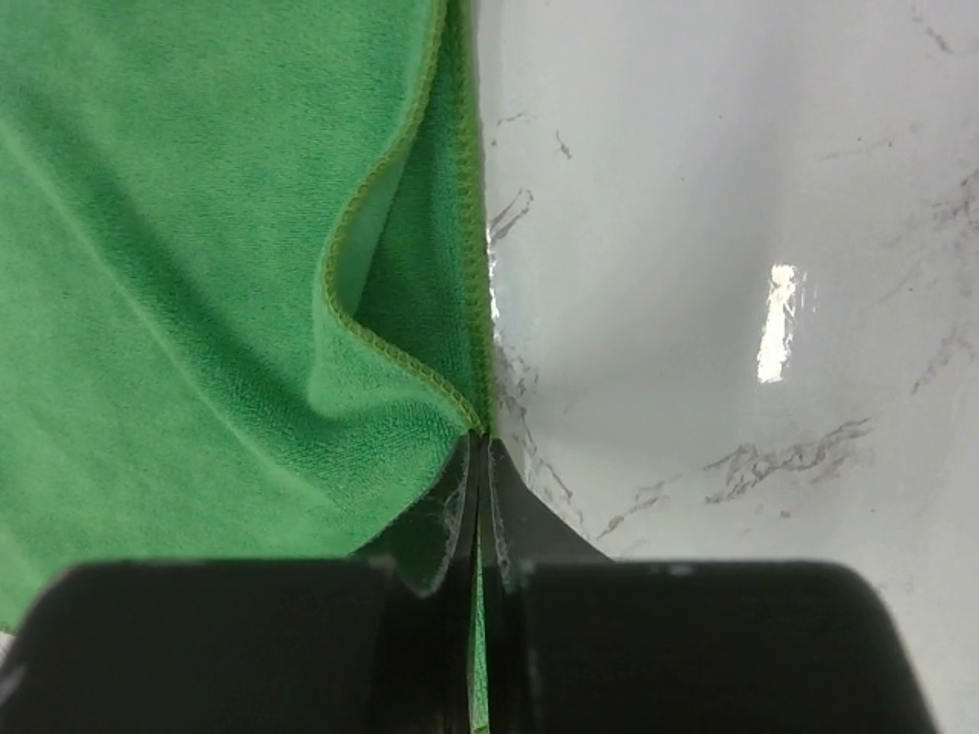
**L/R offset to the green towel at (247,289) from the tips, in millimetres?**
Left by 66 millimetres

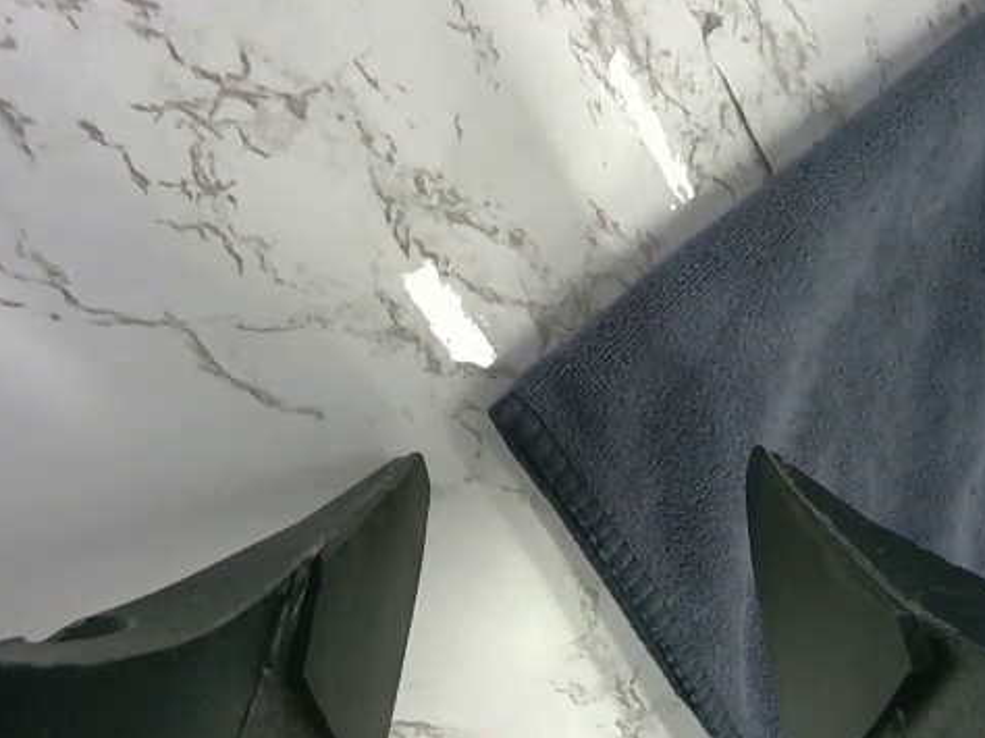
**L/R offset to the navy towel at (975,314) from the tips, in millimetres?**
Right by 106 millimetres

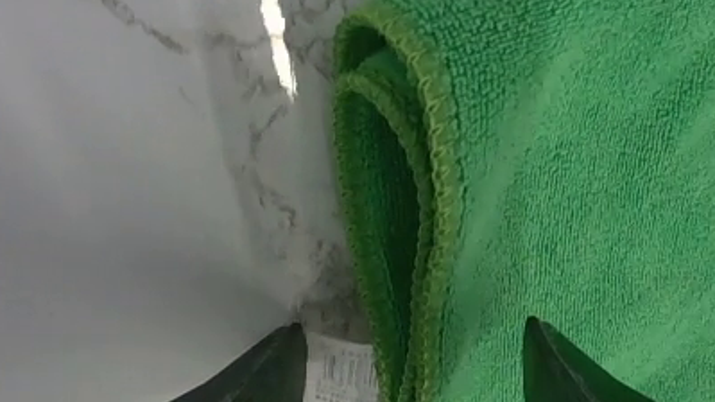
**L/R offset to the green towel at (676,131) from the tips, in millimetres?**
Right by 59 millimetres

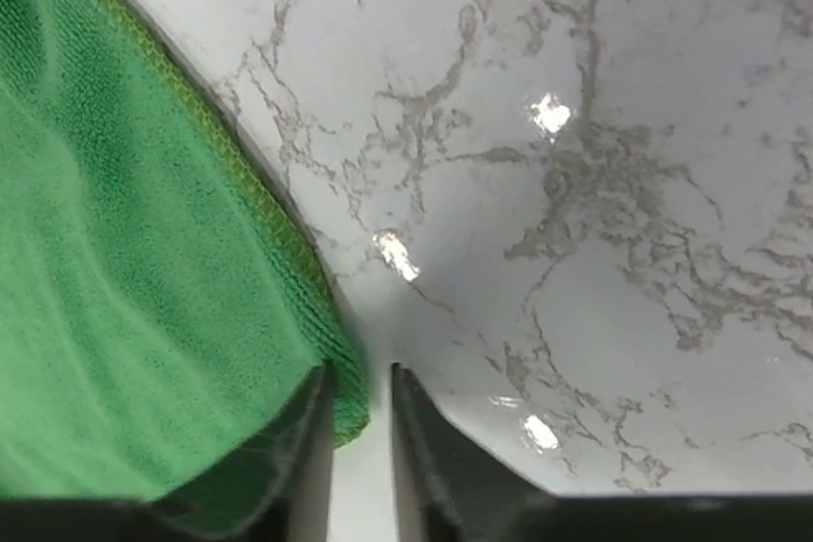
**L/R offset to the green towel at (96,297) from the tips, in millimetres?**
Left by 84 millimetres

